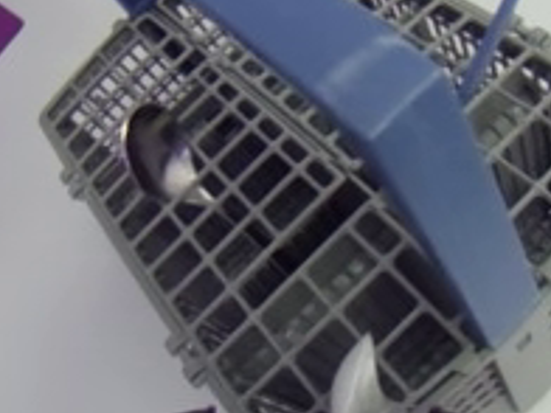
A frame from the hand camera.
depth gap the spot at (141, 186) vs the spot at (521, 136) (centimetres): 3
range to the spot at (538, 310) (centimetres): 15
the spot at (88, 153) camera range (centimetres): 26
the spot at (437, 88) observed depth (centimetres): 9
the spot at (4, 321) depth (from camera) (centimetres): 41
